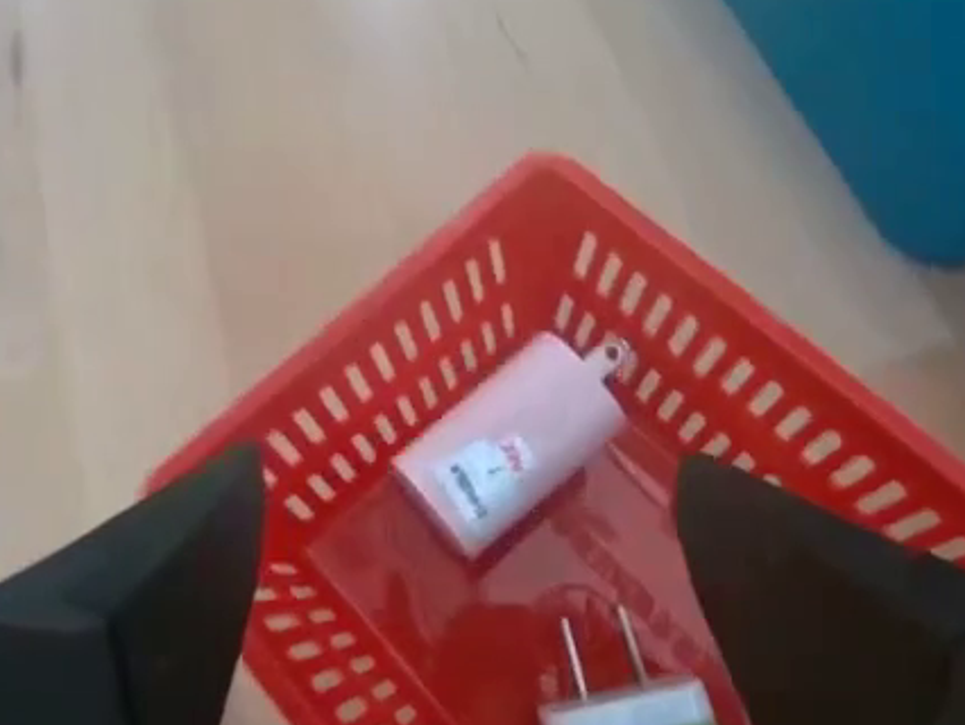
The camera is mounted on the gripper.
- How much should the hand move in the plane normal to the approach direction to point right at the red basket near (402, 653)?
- To line the gripper up with the red basket near (402, 653) in its own frame, it should move 16 millimeters to the left and 67 millimeters down.
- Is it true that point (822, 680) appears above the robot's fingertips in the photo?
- No.
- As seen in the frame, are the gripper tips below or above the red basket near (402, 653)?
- The gripper tips appear above the red basket near (402, 653) in the frame.
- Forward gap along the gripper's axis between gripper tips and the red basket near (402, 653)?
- The remaining forward travel before the fingers are even with the red basket near (402, 653) is 42 millimeters.
